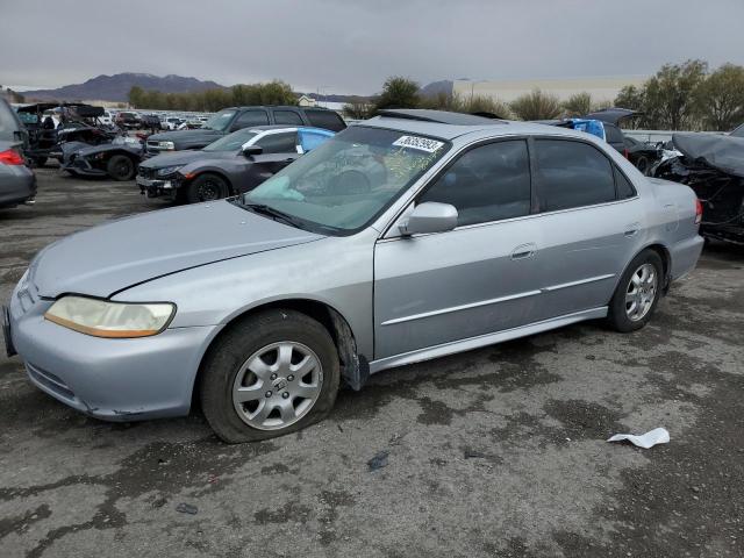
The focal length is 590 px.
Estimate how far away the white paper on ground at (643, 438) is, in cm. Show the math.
Edge pixels: (606, 441), (668, 431)
Actual size ≈ 33.4 cm
Size in pixels = sqrt((668 - 606)^2 + (441 - 431)^2) = 63 px
Depth = focal length * actual size / size in pixels = 590 * 33.4 / 63 = 312.8 cm
